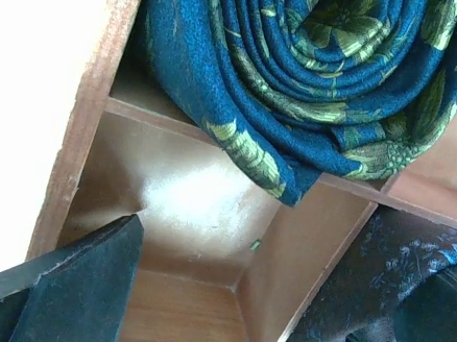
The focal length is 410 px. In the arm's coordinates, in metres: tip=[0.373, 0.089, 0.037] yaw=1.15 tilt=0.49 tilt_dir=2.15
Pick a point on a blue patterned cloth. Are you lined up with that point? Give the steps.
Blue patterned cloth: pixel (322, 48)
Where the gripper would land: (242, 202)
Offset right in the image ≈ 0.008 m
Offset up in the image ≈ 0.069 m
Image right, in the arm's axes = (cos(yaw), sin(yaw)) = (cos(1.15), sin(1.15)) = (0.408, 0.913)
Image up, in the arm's axes = (-sin(yaw), cos(yaw)) = (-0.913, 0.408)
Move = offset right × image right + offset up × image up = 0.008 × (0.408, 0.913) + 0.069 × (-0.913, 0.408) = (-0.060, 0.035) m
Target = tip + move = (0.373, 0.089) + (-0.060, 0.035) = (0.313, 0.124) m
Distance to move = √((-0.060)² + 0.035²) = 0.069 m
Lined up (within 0.02 m)? 0.069 ≥ 0.02, so no
